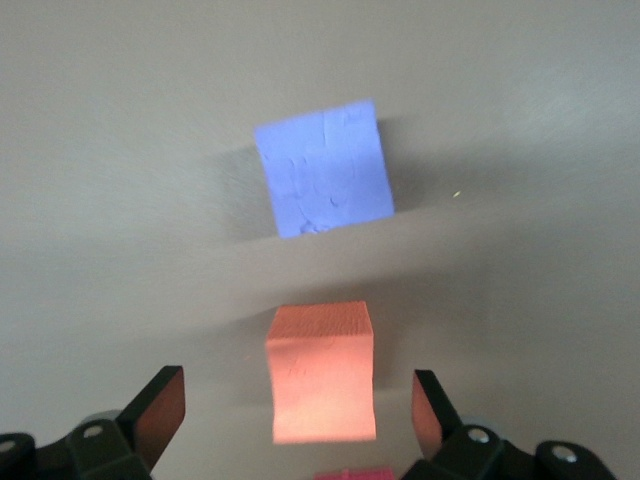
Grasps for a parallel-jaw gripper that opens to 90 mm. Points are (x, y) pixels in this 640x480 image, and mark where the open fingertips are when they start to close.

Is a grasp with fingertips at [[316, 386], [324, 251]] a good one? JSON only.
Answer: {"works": false, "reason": "finger_hits_object"}

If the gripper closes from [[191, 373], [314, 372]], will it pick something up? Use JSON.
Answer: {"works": false, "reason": "finger_hits_object"}

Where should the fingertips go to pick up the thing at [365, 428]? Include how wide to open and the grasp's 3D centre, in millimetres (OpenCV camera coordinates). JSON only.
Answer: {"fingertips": [[261, 367], [385, 361]], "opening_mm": 77, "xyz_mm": [0, 74, 238]}

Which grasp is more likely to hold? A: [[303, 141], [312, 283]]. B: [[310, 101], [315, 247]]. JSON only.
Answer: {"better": "B", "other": "finger_hits_object"}

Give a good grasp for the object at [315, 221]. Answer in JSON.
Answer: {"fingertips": [[257, 189], [396, 157]]}

